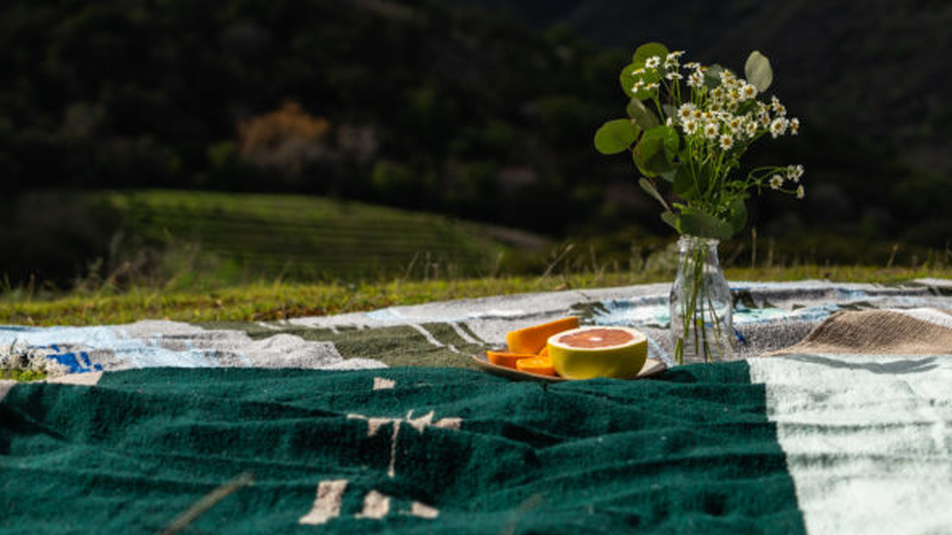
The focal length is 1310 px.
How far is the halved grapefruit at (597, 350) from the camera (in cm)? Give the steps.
Edges: (546, 353), (648, 351)
True span ≈ 35.0 cm
Span in the image = √((648 - 546)² + (353 - 351)²) = 102 px
Distance = focal length × true span / span in the image = 1310 × 35.0 / 102 = 449.5 cm
